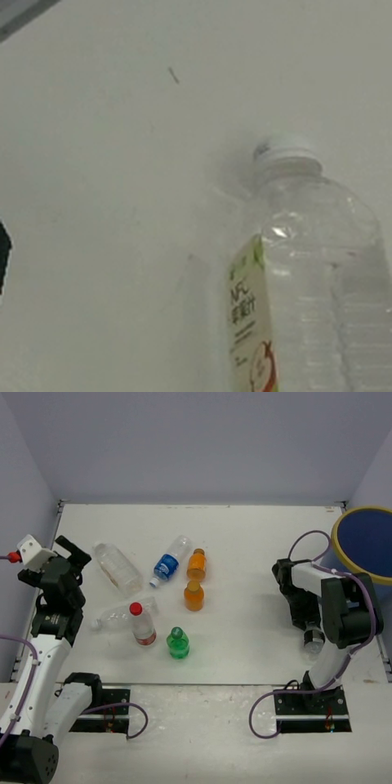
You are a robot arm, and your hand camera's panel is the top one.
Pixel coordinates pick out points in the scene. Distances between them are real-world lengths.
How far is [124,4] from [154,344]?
235 mm

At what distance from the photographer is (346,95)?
1.738 feet

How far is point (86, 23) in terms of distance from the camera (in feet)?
1.60

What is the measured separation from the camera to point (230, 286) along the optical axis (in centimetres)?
40.6

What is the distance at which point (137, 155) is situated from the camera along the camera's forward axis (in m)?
0.46

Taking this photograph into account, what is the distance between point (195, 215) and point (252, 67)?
128 mm

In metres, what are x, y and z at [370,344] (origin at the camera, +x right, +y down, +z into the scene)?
(0.088, 0.074, 0.363)

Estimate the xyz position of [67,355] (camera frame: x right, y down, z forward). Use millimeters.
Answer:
(-66, 83, 392)

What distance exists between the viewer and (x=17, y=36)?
467 mm

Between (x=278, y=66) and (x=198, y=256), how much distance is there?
165mm

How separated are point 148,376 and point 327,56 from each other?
0.904 feet

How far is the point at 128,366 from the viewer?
15.69 inches

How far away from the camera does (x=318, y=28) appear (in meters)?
0.55

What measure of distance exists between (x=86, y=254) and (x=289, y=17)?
0.25 meters

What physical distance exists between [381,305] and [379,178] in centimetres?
15.0

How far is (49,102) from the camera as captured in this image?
0.45 m

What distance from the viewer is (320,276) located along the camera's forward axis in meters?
0.37

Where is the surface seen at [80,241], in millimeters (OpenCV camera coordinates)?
(-64, 25, 420)
